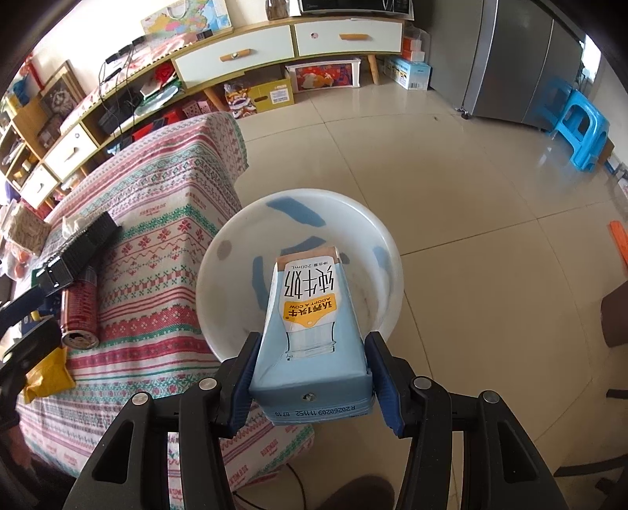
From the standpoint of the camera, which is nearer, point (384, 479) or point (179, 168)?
point (179, 168)

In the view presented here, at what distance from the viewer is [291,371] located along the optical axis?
8.7 cm

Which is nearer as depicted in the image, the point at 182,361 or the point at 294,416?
the point at 294,416

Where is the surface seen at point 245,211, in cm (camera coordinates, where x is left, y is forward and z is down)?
(7.1, 23.0, -6.5)

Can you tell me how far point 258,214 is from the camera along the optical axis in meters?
0.237

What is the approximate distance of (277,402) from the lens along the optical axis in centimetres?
8.5

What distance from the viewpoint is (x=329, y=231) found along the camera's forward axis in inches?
10.74

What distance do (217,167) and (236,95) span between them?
702 millimetres

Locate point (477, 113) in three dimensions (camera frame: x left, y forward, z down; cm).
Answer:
(-68.9, 68.3, -69.3)

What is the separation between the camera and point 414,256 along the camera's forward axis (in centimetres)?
52.4

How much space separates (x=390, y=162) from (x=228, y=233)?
602 mm

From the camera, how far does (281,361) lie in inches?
3.62

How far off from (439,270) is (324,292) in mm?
474

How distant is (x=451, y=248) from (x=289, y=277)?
0.522 meters

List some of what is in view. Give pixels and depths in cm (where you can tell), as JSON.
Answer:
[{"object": "white trash bin", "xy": [219, 274], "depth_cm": 23.0}, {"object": "yellow packet", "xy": [47, 376]}, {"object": "blue stool", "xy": [581, 129]}, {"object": "red can", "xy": [78, 310]}, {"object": "fridge", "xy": [506, 59]}, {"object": "light-blue milk carton", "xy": [310, 325], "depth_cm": 10.5}]

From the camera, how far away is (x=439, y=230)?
0.545 metres

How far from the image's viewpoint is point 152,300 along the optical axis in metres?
0.194

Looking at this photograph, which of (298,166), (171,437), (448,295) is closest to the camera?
(171,437)
